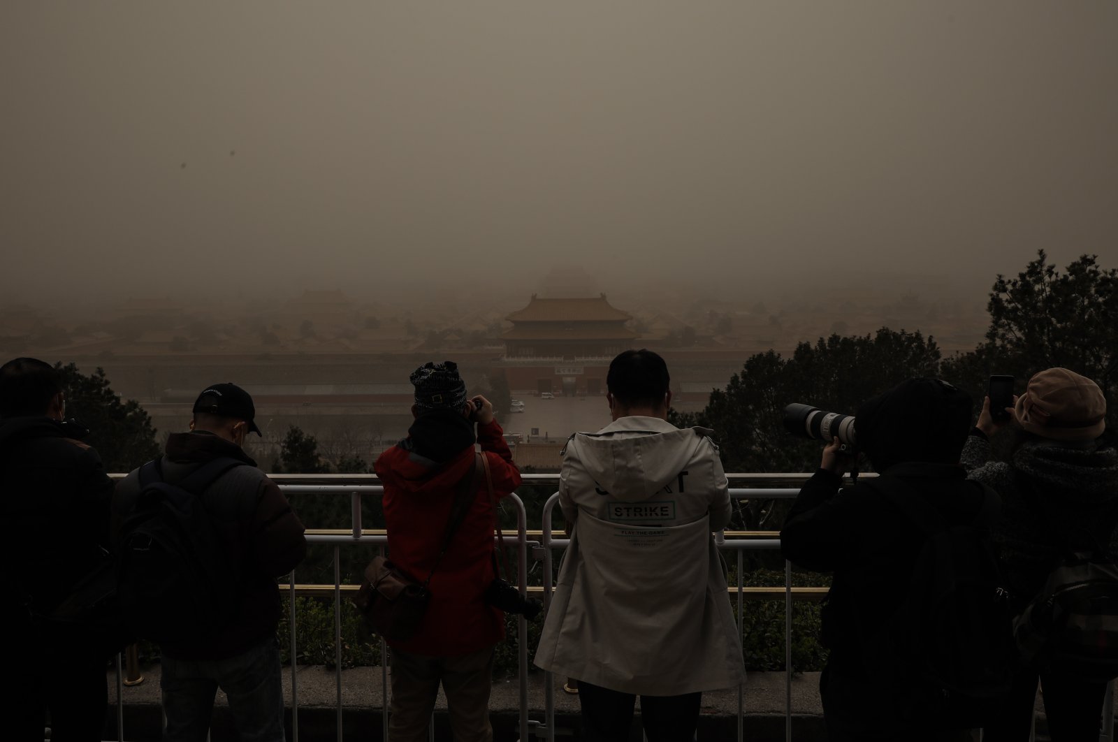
(1) From the camera, how far is the black backpack seen at (950, 617) in m? Number only.
Solution: 2.76
(2) From where this photo was taken, how far away is the telephoto lens camera seen at (819, 423) in m? Number only.
Solution: 3.22
(3) Give an estimate of the overall length of the black backpack seen at (950, 617). Answer in m. Number only.
Solution: 0.55
(4) the black backpack seen at (950, 617), width
Answer in m. Number only.
Solution: 0.31
(5) The black baseball cap seen at (228, 404) — depth in m? Number only.
Solution: 3.24
(6) is the telephoto lens camera seen at (819, 423) over 0.2m wide
Solution: No
(7) What's the beige cap seen at (1062, 406)'s width in m? Number only.
Solution: 0.24
